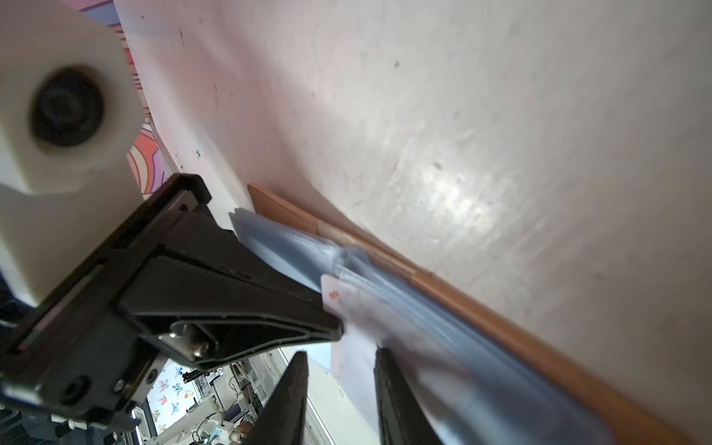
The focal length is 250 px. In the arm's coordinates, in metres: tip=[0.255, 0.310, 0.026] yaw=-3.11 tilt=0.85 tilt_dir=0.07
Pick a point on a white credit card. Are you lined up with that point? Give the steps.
White credit card: at (339, 305)
Going straight down, the gripper lands at: (366, 346)
Offset right in the picture ≈ -0.014 m
Offset up in the picture ≈ 0.013 m
Picture right, in the arm's axes = (cos(yaw), sin(yaw)) = (cos(-3.11), sin(-3.11)) = (-1.000, -0.032)
Picture up, in the arm's axes = (-sin(yaw), cos(yaw)) = (0.032, -1.000)
Move = offset right · picture right + offset up · picture up = -0.014 · (-1.000, -0.032) + 0.013 · (0.032, -1.000) = (0.014, -0.013) m
Target = tip + move = (0.255, 0.310) + (0.014, -0.013) = (0.269, 0.297) m
Distance to move = √(0.014² + (-0.013)²) = 0.019 m
Lined up (within 0.02 m)? 0.019 < 0.02, so yes
